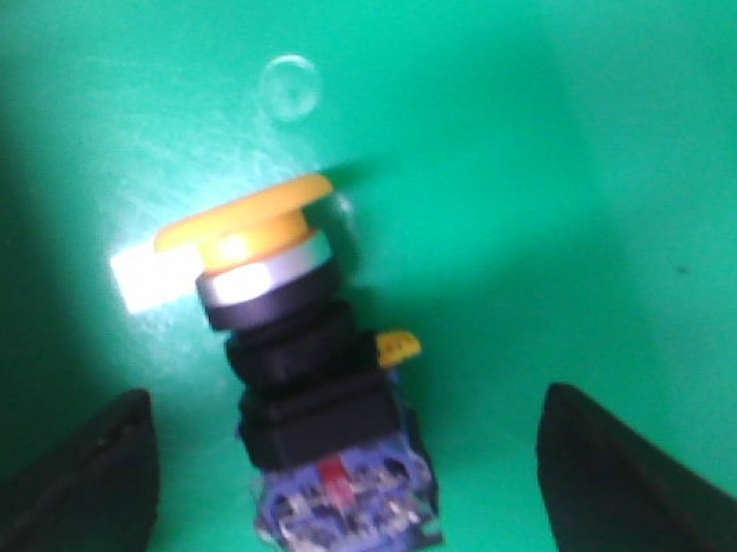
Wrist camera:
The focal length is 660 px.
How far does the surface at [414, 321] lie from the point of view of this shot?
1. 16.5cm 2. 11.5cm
1

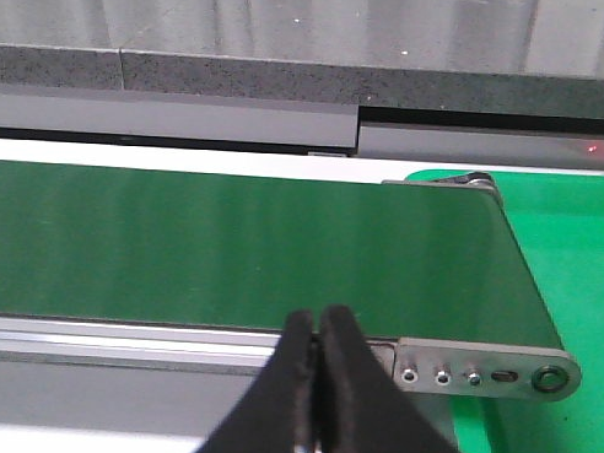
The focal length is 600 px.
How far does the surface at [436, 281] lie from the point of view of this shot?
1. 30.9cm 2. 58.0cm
1

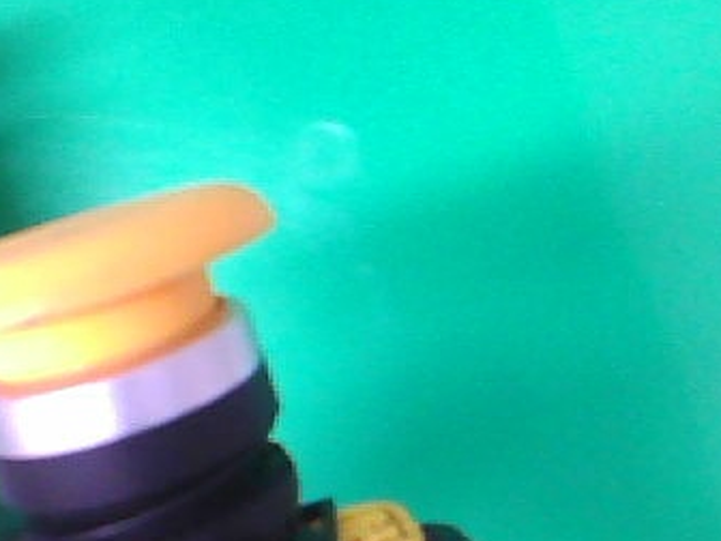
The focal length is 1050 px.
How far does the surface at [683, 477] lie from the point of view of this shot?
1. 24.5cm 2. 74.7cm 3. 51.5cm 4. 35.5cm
1

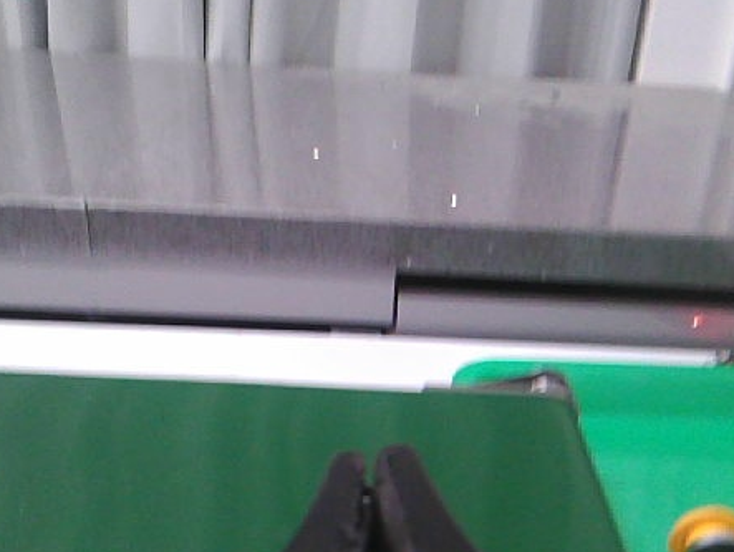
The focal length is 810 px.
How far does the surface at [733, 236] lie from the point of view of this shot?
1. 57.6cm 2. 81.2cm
1

